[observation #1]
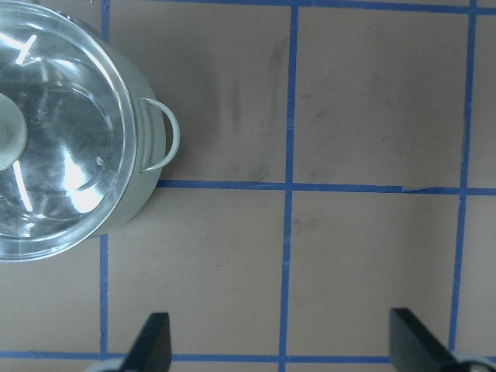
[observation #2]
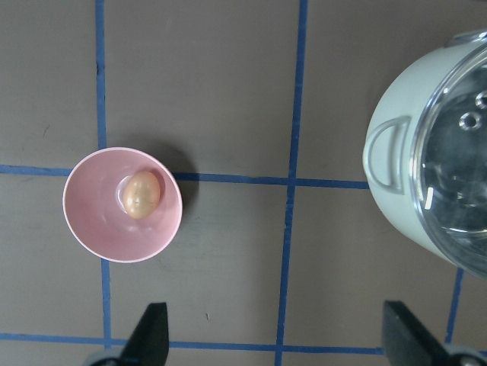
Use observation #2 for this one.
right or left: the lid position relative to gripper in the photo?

Right.

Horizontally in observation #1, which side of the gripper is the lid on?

Left.

